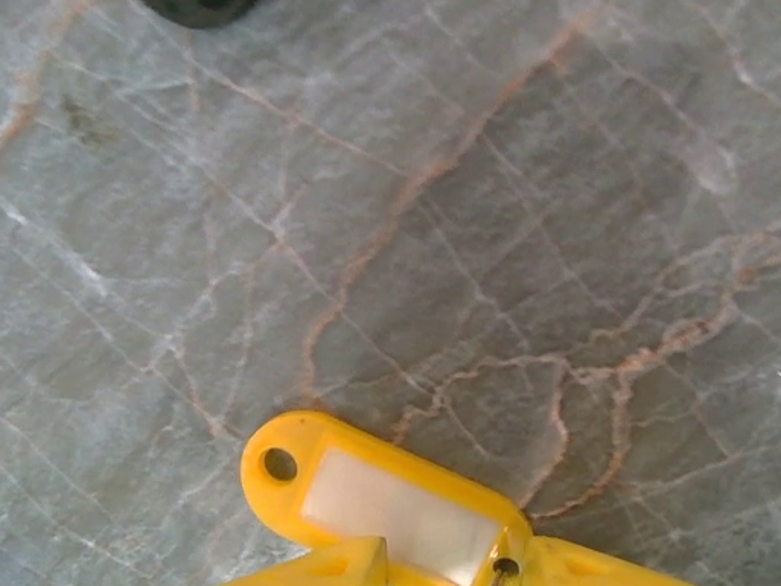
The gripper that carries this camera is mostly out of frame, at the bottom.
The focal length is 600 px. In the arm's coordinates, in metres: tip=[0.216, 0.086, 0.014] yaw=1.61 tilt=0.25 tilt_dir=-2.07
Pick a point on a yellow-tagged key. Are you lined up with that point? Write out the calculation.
Yellow-tagged key: at (382, 504)
Going straight down, the gripper lands at: (459, 562)
Gap right in the picture ≈ -0.012 m
Gap up in the picture ≈ 0.009 m
Picture right, in the arm's axes = (cos(yaw), sin(yaw)) = (cos(1.61), sin(1.61)) = (-0.039, 0.999)
Picture up, in the arm's axes = (-sin(yaw), cos(yaw)) = (-0.999, -0.039)
Move = gap right * picture right + gap up * picture up = -0.012 * (-0.039, 0.999) + 0.009 * (-0.999, -0.039) = (-0.009, -0.012) m
Goal = tip + move = (0.216, 0.086) + (-0.009, -0.012) = (0.207, 0.074) m
Length of the move = sqrt((-0.009)^2 + (-0.012)^2) = 0.015 m
Lined up (within 0.02 m)? 0.015 < 0.02, so yes
